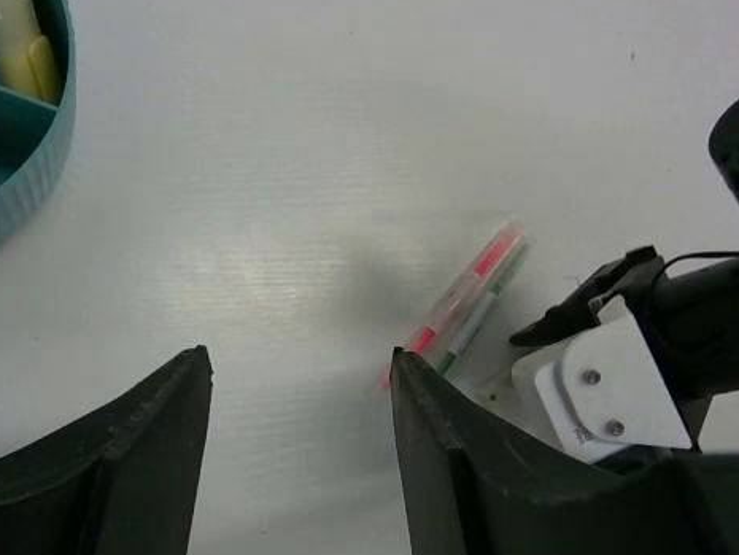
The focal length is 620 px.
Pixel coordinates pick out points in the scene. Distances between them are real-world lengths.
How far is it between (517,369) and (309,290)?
13.7cm

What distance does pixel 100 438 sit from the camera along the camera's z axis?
8.9 centimetres

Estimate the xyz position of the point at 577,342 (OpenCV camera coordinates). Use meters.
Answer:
(0.076, 0.024, 0.233)

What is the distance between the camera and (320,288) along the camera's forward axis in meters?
0.351

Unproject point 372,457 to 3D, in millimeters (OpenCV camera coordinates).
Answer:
(1, 101, 349)

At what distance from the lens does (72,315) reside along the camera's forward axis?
0.967 ft

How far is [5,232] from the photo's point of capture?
254 millimetres

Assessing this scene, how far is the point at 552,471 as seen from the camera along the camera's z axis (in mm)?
78

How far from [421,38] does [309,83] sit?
88mm

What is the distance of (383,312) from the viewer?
365mm

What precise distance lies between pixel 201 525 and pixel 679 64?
481mm

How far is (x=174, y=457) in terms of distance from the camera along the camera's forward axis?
0.114 m

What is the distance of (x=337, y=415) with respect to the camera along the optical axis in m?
0.344

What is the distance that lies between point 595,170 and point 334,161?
0.198 meters

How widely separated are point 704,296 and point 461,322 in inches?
6.01

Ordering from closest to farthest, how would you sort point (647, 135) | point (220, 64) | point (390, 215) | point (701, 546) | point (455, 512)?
point (701, 546), point (455, 512), point (220, 64), point (390, 215), point (647, 135)

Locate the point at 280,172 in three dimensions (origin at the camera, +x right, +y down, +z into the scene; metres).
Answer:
(-0.051, -0.059, 0.351)

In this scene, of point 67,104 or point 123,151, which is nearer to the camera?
point 67,104

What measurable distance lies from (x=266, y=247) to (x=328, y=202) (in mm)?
46

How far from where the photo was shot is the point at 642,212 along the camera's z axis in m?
0.463

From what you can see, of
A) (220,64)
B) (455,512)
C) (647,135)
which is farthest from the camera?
(647,135)

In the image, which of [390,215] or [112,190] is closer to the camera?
[112,190]
